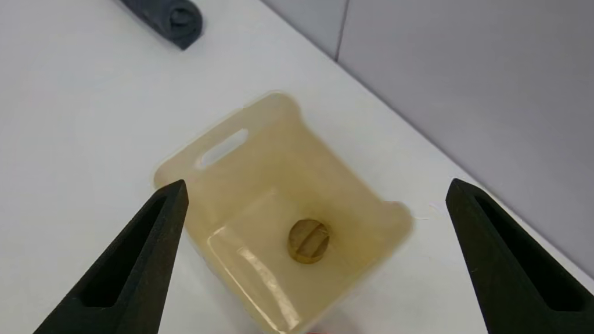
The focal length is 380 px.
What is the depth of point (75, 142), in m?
0.35
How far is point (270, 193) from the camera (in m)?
0.34
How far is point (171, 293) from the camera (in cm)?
30.2
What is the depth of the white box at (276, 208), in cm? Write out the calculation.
Actual size ≈ 15.0 cm
Opposite edges: (212, 268), (335, 155)
Size in the image = √((335 - 212)² + (268 - 155)²) = 167 px
Distance from the camera = focal length × actual size / size in the image = 380 × 15.0 / 167 = 34.1 cm
